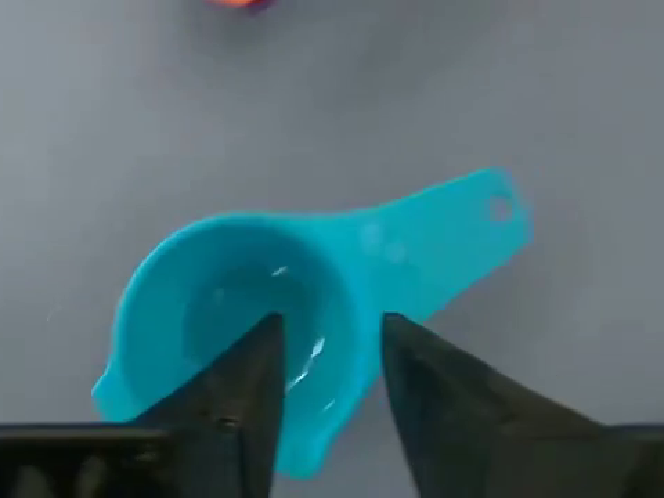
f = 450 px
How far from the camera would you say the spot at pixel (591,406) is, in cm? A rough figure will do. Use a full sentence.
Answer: From the viewpoint of this photo, the spot at pixel (591,406) is 17cm away.
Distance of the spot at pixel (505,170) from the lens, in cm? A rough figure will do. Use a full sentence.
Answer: The spot at pixel (505,170) appears at a camera distance of 16cm.
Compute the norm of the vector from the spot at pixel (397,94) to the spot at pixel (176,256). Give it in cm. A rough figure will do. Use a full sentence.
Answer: The estimated distance from the spot at pixel (176,256) to the spot at pixel (397,94) is 10cm.
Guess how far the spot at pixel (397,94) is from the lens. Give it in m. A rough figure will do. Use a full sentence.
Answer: Seen from the camera, the spot at pixel (397,94) lies at a depth of 0.16m.
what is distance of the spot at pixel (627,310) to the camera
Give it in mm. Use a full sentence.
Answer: The spot at pixel (627,310) lies at roughly 169mm from the camera.
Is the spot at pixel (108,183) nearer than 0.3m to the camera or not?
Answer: Yes
